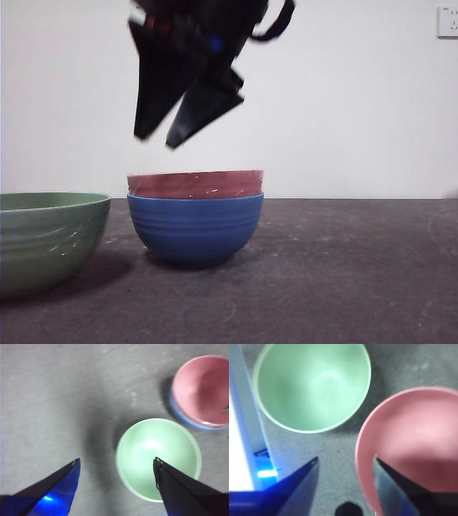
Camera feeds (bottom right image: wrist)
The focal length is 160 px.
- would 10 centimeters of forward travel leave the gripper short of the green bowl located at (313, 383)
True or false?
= true
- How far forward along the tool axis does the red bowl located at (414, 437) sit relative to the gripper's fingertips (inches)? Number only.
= 3.8
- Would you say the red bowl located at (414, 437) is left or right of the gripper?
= right
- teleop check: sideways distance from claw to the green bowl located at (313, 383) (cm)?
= left 5.4
